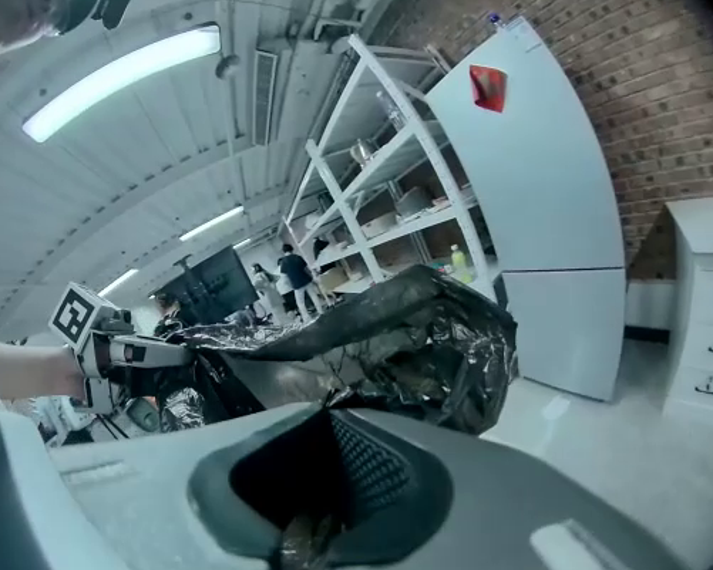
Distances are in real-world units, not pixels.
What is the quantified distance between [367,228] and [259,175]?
9.567ft

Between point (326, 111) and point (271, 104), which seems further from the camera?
point (326, 111)

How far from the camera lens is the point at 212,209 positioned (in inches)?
148.87

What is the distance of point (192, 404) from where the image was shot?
0.650ft

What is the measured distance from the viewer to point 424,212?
1234 millimetres

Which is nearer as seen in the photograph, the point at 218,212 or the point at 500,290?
the point at 500,290

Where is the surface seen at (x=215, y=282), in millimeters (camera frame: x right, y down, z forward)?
(-1639, -53, 2229)

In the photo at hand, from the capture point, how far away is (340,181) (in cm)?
282.6

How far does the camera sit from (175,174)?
6.521ft

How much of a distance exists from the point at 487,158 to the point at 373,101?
0.965m

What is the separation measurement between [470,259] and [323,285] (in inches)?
84.12

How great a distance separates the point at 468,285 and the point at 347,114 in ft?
4.311

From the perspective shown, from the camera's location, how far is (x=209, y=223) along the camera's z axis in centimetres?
341.2

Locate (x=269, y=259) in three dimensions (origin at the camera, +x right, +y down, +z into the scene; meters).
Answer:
(-2.282, -0.707, 5.471)

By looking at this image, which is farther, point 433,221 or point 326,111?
point 326,111

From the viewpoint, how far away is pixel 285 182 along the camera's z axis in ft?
15.177

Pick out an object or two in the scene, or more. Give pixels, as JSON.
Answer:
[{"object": "bag", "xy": [412, 340]}]

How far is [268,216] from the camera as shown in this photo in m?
5.412
